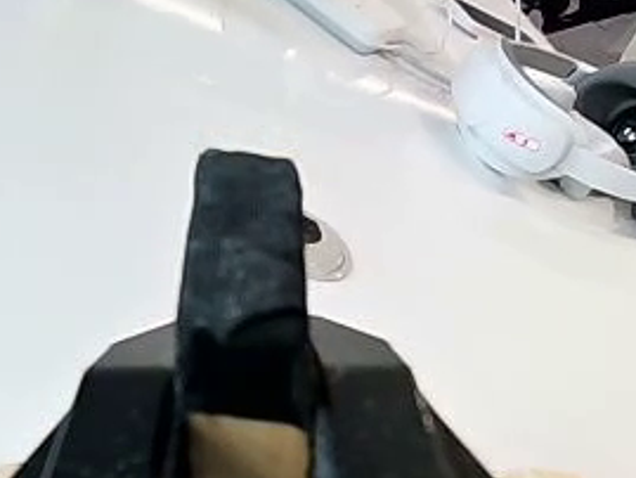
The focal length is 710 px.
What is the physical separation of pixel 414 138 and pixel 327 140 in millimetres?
113

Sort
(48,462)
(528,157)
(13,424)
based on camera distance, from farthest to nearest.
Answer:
(528,157)
(13,424)
(48,462)

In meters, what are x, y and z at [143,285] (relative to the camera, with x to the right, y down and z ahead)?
(-0.078, 0.021, 0.313)

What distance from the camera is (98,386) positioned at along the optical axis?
0.075m

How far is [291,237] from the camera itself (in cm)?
8.1

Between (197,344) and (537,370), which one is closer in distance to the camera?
(197,344)

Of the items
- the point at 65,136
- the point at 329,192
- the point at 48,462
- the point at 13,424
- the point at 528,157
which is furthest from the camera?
the point at 528,157

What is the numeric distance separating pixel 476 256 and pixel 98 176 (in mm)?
265

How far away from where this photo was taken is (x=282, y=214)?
3.30 inches

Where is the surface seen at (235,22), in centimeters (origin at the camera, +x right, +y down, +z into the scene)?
(-6.9, -17.6, 59.3)

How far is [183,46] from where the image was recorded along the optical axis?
510 millimetres

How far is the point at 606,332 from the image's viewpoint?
1.680 ft

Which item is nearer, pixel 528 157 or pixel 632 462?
pixel 632 462

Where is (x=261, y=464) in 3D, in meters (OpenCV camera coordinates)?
(-0.006, 0.024, 0.074)

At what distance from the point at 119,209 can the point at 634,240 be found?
49.8 cm

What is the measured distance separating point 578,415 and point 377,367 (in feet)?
1.233

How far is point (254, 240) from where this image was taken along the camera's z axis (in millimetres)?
80

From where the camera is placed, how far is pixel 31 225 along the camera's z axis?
30.3 centimetres

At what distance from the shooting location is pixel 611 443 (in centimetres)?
41.5

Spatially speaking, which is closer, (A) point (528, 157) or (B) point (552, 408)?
(B) point (552, 408)

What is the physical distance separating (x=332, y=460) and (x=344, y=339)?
0.073 feet

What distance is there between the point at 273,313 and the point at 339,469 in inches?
0.65

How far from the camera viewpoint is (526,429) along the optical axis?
38.2cm
